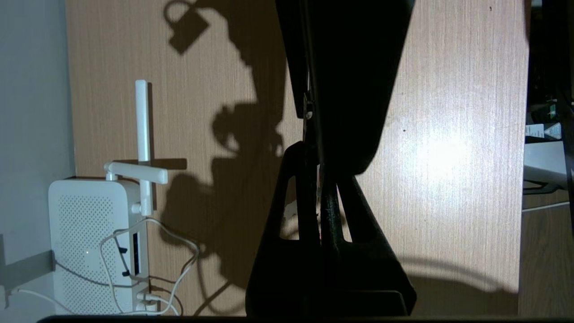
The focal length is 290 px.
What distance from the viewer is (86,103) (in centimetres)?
41.9

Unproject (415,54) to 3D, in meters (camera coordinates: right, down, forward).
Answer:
(0.142, -0.121, 0.321)

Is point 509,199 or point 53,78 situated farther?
point 53,78

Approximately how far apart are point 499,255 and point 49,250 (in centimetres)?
54.6

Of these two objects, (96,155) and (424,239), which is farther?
(96,155)

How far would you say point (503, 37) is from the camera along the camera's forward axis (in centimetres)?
29.3

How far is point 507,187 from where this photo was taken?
0.299 meters

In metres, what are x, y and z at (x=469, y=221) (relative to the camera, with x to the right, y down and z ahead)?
(0.196, 0.061, 0.312)

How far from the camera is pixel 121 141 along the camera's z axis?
0.402 m

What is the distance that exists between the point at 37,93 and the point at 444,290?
1.846 feet

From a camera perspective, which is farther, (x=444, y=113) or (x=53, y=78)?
(x=53, y=78)

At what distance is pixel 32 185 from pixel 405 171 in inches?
18.29

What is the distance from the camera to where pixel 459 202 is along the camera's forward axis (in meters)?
0.314

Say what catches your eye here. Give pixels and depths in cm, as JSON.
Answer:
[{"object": "worktop", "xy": [448, 157], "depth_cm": 31.6}, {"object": "router", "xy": [84, 242], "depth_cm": 36.6}]

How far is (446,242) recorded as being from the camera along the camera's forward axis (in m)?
0.321

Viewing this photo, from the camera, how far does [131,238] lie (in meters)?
0.359

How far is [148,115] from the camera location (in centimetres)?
38.4

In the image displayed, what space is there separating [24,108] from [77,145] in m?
0.077
